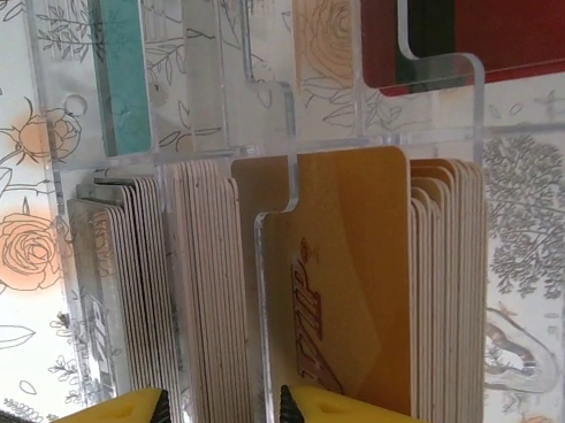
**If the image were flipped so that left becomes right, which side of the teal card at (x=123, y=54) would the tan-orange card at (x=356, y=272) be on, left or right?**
Left.

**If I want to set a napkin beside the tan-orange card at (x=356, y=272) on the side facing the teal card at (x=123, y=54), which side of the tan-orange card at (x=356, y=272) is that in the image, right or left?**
Left.

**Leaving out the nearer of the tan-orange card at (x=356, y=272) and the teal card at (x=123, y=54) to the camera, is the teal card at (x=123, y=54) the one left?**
Yes.

